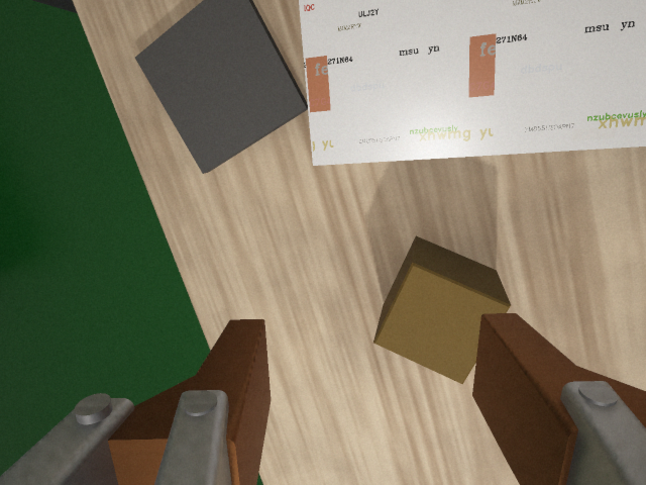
[request] gap between jaw tips and point (x=455, y=402)?
[reply] 18.1 centimetres
[request] What is the forward (approach-axis) distance from the jaw tips to the block @ (x=439, y=309)?
[reply] 8.6 centimetres
[request] Question for the scene: gripper goes 20 centimetres ahead in its facing direction — is the tile @ (x=221, y=80) still beyond it?
[reply] no
[request] Move the end effector until it points at the tile @ (x=221, y=80) — how far in each direction, sideways and vertical?
[reply] left: 6.3 centimetres / up: 6.4 centimetres
[request] Horizontally speaking, is the block @ (x=439, y=309) right of the tool tip?
[reply] yes
[request] In 3D, how far are the fingertips from point (x=335, y=248)?
[reply] 14.6 centimetres
[request] Forward distance along the approach axis, fingertips to point (x=236, y=313)?
[reply] 15.9 centimetres
